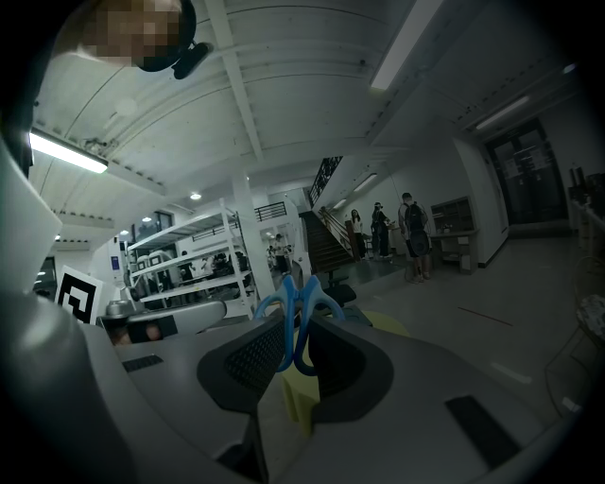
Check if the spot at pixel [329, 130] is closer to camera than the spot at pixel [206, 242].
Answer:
yes
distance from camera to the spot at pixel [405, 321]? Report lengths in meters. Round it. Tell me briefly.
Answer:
Estimated at 1.3 meters.
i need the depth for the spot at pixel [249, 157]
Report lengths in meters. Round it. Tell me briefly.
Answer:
I'd estimate 1.9 meters.
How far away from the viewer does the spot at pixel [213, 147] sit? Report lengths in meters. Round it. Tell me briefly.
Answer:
I'd say 1.5 meters.
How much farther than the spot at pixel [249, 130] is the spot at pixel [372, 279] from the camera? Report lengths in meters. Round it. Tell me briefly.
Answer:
It's 1.0 meters deeper.
